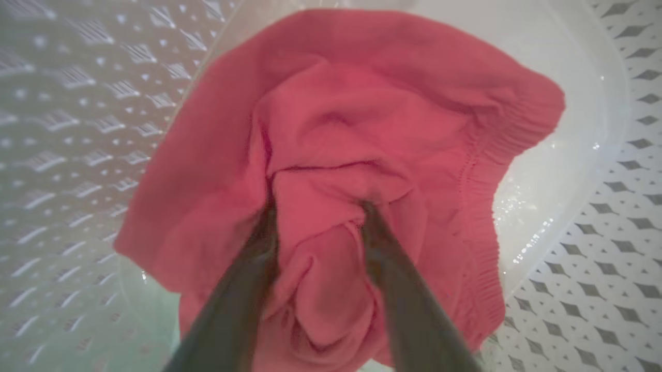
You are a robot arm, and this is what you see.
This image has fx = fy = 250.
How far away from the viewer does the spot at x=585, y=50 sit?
0.093 meters.
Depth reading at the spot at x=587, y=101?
0.106 meters.
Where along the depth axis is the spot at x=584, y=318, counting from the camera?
0.110 meters.
